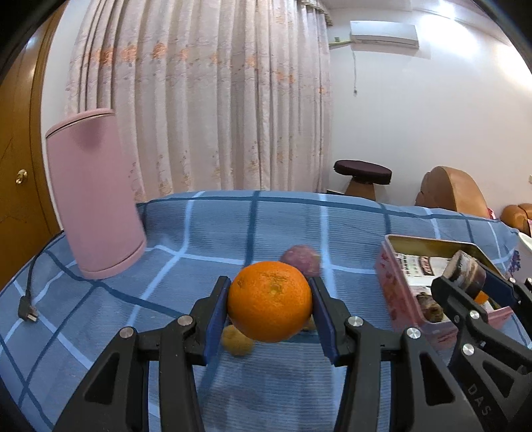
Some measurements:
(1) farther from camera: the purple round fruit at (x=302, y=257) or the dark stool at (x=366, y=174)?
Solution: dark stool
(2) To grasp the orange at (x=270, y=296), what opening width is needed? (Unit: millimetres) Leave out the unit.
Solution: 43
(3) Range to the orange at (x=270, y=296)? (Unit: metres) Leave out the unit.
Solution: 0.093
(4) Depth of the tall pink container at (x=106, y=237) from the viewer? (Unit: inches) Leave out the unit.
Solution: 8.5
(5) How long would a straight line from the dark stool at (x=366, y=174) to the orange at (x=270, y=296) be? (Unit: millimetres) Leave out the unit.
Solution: 1989
